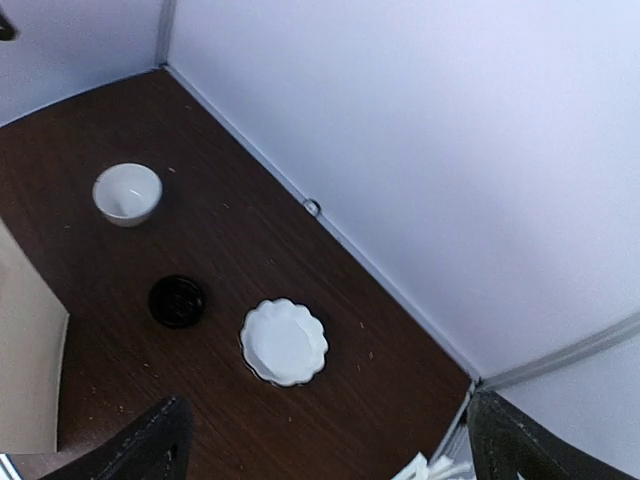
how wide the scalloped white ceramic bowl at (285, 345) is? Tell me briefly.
Just about 136mm.
